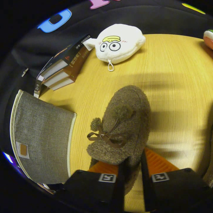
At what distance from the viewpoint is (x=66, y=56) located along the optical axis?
25.5 centimetres

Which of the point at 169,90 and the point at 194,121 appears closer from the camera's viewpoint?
the point at 194,121

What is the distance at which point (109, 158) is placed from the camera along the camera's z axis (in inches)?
3.72

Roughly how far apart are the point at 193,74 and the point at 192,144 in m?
0.19

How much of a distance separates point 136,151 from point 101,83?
24.0cm

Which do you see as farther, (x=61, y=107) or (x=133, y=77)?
(x=61, y=107)

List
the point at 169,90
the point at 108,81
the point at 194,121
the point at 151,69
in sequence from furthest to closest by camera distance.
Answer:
the point at 108,81 > the point at 151,69 > the point at 169,90 > the point at 194,121

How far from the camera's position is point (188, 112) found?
13.9 cm

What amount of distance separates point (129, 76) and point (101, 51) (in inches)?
4.85

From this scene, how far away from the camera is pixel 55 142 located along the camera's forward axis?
8.27 inches

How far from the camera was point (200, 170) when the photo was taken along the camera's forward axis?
0.247ft

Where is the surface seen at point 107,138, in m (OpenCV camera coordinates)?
(0.000, 0.042, 0.110)

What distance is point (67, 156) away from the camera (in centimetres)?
24.0

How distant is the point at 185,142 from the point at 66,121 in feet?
0.94

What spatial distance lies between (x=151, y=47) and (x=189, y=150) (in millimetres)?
372

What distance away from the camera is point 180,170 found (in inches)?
1.91

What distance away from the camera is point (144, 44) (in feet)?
0.93

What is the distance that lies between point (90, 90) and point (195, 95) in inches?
11.11

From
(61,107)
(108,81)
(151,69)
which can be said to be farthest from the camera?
(61,107)

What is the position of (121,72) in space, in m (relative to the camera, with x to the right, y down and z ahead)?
(0.039, -0.115, 0.267)

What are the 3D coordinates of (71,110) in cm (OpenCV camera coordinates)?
(-11.4, 1.3, 30.2)

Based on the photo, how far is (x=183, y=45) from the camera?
20.1 cm

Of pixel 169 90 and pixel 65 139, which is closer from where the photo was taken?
pixel 169 90
